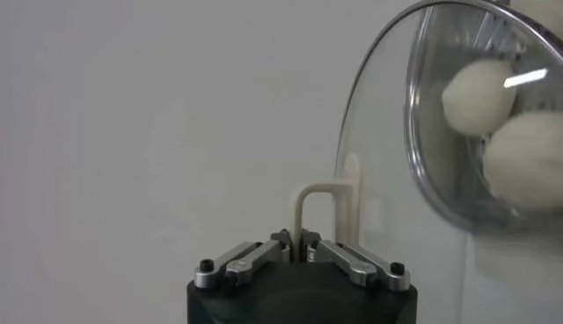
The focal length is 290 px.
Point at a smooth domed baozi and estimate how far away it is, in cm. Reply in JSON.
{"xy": [478, 100], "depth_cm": 28.0}
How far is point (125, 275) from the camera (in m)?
0.562
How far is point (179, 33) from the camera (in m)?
0.549
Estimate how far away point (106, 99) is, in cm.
56.0
